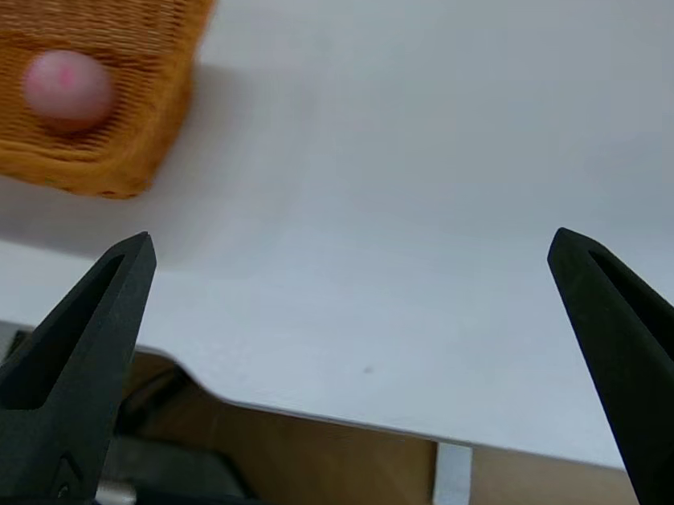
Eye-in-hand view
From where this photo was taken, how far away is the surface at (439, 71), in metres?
Close to 0.441 metres.
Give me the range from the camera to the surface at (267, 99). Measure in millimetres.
I'd estimate 427 millimetres.
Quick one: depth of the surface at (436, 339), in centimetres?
The surface at (436, 339) sits about 32.5 centimetres away.
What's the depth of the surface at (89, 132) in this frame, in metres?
0.407 metres from the camera.
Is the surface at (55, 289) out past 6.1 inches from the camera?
yes
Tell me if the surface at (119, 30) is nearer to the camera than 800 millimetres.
yes
